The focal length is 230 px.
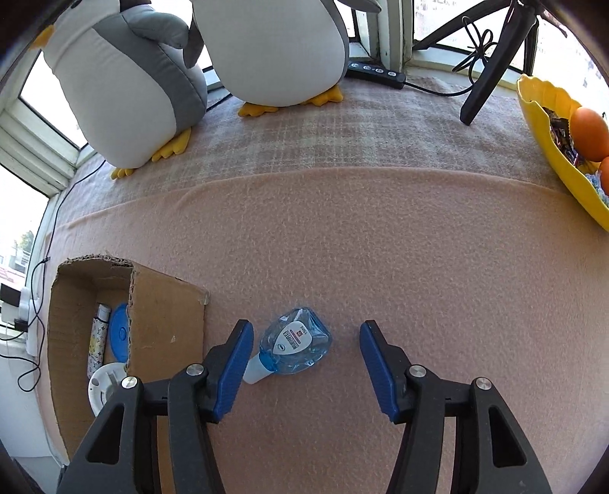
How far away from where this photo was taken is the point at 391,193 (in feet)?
0.466

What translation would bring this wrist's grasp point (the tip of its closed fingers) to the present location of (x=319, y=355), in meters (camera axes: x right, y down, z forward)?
(0.006, 0.009, -0.018)

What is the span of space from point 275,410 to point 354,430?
0.047 m

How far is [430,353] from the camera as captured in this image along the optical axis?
0.111 m

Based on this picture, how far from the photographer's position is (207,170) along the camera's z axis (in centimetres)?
18.8

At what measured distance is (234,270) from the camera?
15.0 centimetres

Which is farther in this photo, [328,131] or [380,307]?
[328,131]

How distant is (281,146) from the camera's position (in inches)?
6.95

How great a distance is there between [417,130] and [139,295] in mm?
220

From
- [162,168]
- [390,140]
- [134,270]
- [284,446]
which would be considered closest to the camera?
[134,270]

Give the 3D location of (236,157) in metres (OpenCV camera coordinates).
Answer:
(-0.061, -0.093, 0.185)

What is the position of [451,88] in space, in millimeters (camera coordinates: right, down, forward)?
(157, -189, 162)

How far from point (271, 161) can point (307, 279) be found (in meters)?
0.102

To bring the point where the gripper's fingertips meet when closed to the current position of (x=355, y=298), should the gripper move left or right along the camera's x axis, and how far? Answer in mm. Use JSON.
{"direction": "right", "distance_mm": 27}

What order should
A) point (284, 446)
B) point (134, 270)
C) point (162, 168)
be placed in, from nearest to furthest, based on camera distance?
1. point (134, 270)
2. point (284, 446)
3. point (162, 168)

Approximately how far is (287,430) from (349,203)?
147mm

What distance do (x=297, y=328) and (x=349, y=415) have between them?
60 mm

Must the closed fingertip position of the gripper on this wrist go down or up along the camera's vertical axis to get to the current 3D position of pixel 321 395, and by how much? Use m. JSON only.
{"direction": "down", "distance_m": 0.038}

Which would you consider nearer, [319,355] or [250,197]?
[319,355]

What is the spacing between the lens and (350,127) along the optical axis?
169mm

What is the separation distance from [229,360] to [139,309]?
0.048 m

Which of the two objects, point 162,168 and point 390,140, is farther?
point 162,168

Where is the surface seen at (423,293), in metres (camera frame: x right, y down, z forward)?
(0.067, 0.017, 0.121)

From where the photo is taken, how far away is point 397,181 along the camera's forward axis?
0.470 feet

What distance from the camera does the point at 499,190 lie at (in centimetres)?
12.5

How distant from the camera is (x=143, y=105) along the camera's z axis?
15.0cm

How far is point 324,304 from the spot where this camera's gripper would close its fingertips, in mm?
17
